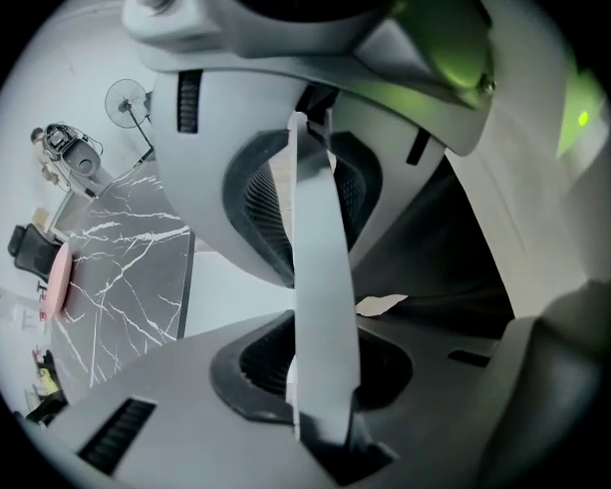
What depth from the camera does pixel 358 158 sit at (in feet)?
0.307

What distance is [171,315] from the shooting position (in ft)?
0.488

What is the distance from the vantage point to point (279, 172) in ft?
4.285

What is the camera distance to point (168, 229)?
0.206m

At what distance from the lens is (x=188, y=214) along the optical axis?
3.87 inches

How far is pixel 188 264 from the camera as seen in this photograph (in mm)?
186
